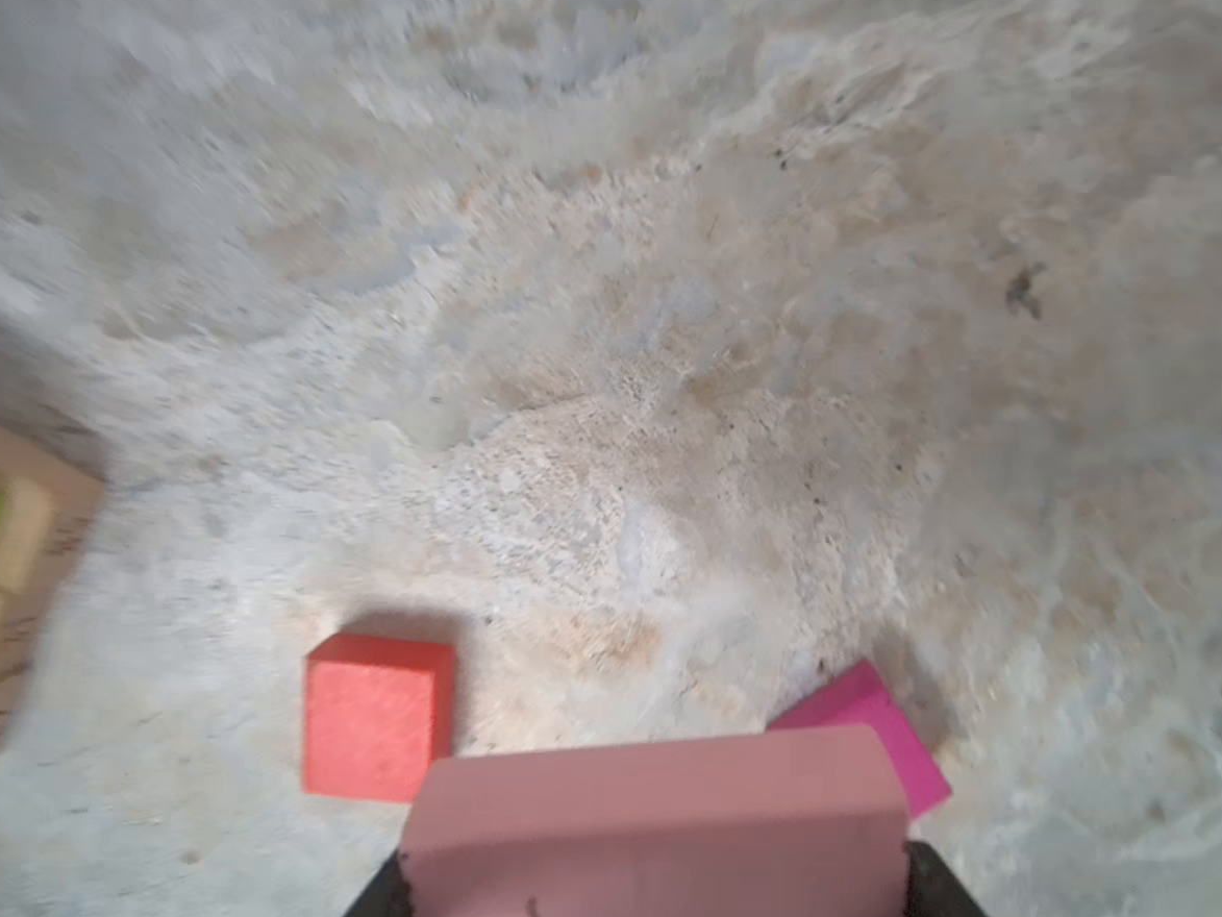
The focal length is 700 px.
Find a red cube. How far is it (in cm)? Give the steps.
Pixel: (381, 684)
Edges: (305, 715), (451, 721)
Apparent size = sqrt((451 - 305)^2 + (721 - 715)^2) = 146 px
True size ≈ 3.1 cm
Distance = focal length * true size / apparent size = 700 * 3.1 / 146 = 14.9 cm
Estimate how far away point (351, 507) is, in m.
0.160
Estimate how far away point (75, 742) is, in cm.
17.0
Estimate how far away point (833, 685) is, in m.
0.162
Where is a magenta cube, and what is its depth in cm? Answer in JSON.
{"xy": [853, 701], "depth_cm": 15.3}
